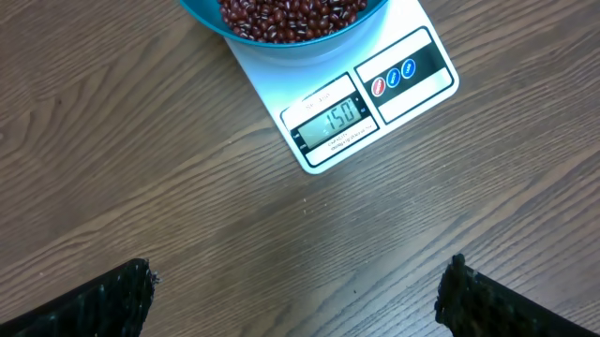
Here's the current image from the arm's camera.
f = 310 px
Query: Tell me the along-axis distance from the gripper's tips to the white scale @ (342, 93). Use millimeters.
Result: 187mm.
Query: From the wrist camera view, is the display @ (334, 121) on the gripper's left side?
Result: Nope.
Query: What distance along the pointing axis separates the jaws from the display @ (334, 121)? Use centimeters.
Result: 18.1cm.
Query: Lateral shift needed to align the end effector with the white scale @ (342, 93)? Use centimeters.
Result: Right 3.5cm.
